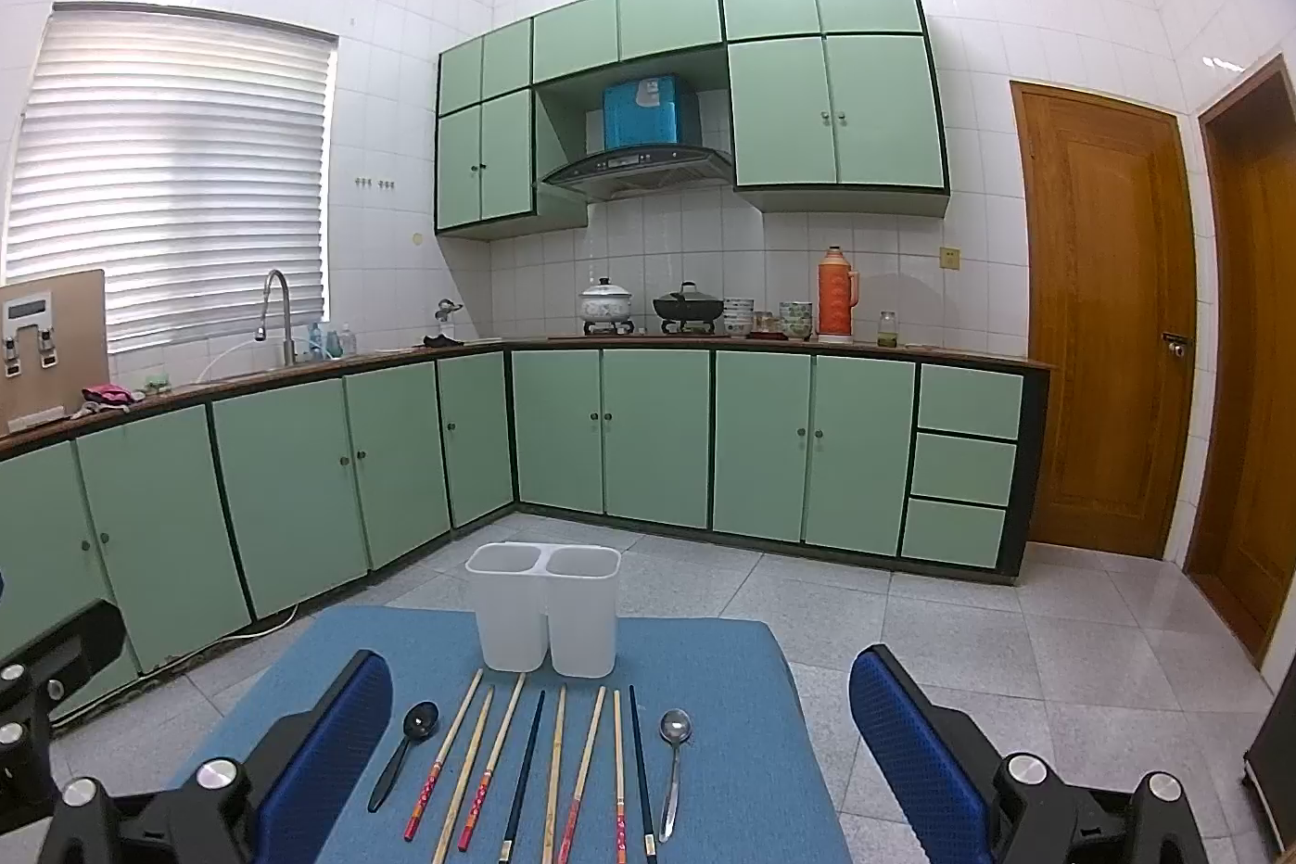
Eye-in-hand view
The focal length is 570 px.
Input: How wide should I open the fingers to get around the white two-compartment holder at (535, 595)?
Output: 142 millimetres
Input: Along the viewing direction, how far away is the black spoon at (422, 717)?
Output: 476 millimetres
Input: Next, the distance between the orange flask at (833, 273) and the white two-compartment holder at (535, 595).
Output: 1690 millimetres
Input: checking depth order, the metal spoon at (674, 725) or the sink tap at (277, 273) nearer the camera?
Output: The metal spoon
